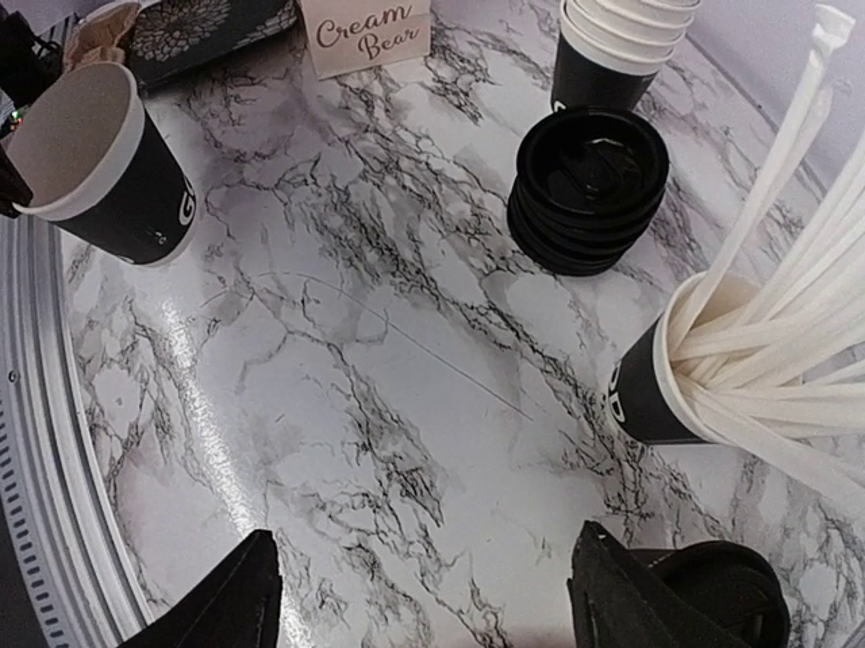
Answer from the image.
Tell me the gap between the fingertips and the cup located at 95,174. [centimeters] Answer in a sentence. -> The Euclidean distance from the gripper fingertips to the cup located at 95,174 is 18.9 cm.
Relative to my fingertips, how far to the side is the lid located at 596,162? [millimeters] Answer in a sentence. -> The lateral move that lines the hand up with the lid located at 596,162 is 107 mm right.
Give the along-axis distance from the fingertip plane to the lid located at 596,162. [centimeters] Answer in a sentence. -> The forward offset of the lid located at 596,162 from the gripper's fingertips along the approach axis is 21.5 cm.
